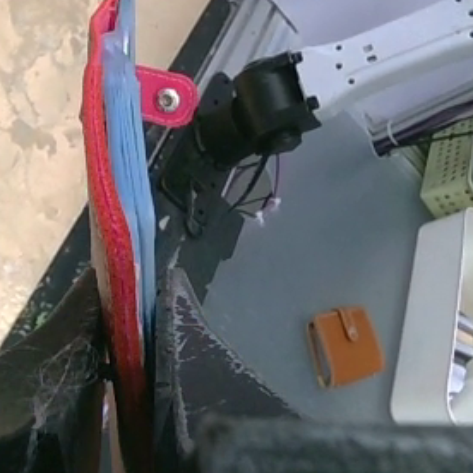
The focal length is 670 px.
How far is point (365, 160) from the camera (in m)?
0.954
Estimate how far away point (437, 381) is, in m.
0.749
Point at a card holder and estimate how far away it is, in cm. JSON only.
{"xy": [347, 353], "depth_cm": 73.6}
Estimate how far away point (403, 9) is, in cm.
87.2
